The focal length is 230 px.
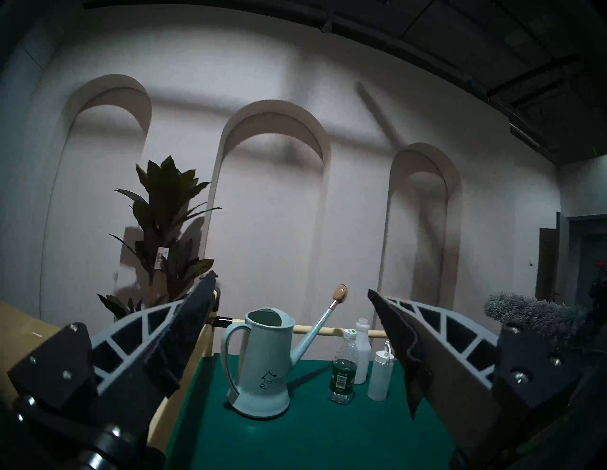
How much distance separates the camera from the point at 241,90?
1562 mm

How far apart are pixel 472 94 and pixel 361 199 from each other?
1.917 meters

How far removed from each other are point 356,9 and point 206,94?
2379mm

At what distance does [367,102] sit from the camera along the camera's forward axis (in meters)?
1.783

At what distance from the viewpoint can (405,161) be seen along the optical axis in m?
2.062

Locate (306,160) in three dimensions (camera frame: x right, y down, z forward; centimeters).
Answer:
(6.3, -58.4, 184.0)

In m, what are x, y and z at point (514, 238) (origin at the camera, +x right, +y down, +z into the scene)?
(2.305, 0.058, 2.110)

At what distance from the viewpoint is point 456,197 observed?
2036 millimetres

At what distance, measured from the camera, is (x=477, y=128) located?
2074 mm

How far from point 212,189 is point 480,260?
2389mm

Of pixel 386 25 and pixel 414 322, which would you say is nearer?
pixel 414 322

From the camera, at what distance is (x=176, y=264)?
1336 mm

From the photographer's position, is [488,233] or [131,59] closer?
[131,59]

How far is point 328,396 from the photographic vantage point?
21.75 inches

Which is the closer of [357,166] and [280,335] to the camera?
[280,335]

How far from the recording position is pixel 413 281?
2.008m

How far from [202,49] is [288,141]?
95.9cm

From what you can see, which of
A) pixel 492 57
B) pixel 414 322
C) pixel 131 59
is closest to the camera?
pixel 414 322

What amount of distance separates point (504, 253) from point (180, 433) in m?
2.890

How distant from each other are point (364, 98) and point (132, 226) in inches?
76.98

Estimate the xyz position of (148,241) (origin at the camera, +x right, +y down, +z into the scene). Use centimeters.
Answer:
(-81.2, 4.3, 118.5)

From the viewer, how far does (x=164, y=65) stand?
1.445 metres

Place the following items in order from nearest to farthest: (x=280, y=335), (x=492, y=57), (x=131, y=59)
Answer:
(x=280, y=335) < (x=131, y=59) < (x=492, y=57)
